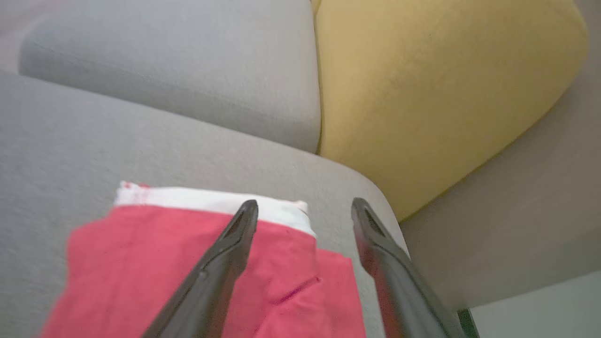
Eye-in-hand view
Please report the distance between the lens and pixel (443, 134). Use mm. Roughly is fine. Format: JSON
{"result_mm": 393}

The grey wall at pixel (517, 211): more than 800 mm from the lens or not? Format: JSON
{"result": false}

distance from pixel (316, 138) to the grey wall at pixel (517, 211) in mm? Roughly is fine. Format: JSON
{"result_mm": 401}

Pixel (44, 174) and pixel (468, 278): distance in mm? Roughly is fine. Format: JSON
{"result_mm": 686}

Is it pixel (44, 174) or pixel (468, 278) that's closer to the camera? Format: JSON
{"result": "pixel (44, 174)"}

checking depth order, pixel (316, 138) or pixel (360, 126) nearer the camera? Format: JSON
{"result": "pixel (360, 126)"}

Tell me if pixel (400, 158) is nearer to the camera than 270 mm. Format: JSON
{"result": false}

